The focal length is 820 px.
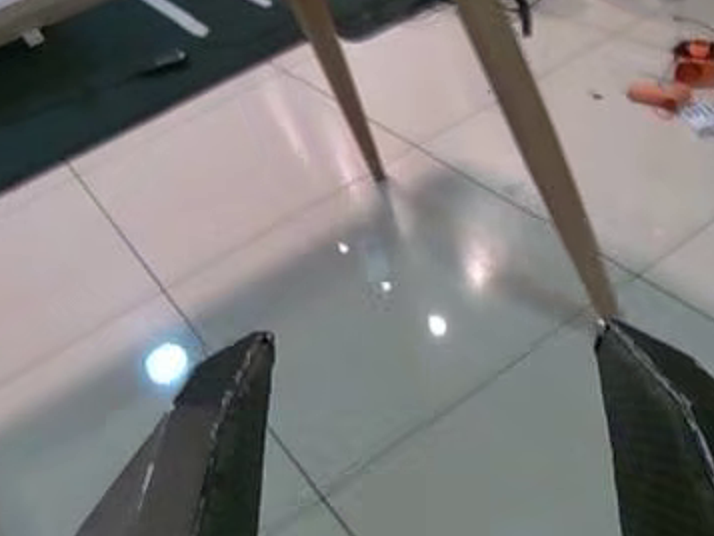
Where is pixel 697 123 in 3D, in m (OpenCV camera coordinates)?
(0.561, -0.239, 1.321)

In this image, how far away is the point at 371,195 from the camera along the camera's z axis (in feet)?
4.52

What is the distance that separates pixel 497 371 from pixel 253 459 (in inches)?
37.86

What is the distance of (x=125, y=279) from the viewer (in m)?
1.35

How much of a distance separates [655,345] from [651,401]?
17 millimetres

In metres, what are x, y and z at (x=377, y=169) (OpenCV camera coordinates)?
(0.036, -0.171, 1.395)

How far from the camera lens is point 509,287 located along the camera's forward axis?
3.734 ft

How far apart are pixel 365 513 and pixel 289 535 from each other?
0.293ft

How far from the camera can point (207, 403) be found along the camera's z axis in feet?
0.30

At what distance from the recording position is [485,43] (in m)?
0.78

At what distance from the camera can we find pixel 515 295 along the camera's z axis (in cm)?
112.6

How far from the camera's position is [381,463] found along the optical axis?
96.7cm

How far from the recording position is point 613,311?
0.98m

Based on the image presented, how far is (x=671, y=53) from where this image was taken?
1509 millimetres

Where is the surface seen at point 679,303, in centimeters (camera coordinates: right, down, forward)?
(41.7, 4.5, 104.3)
